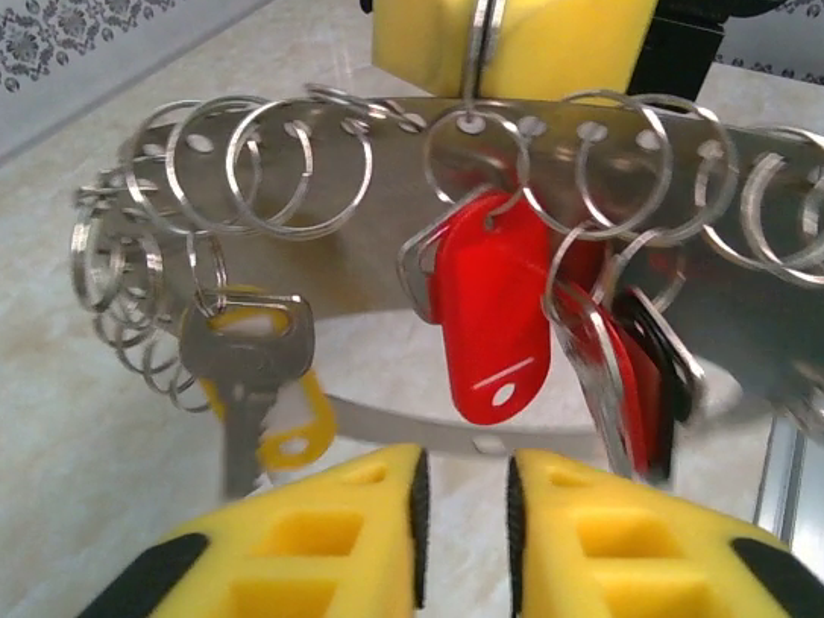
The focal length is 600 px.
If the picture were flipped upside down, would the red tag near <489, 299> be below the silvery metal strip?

no

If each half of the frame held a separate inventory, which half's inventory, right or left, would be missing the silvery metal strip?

left

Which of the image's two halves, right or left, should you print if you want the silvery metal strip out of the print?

left

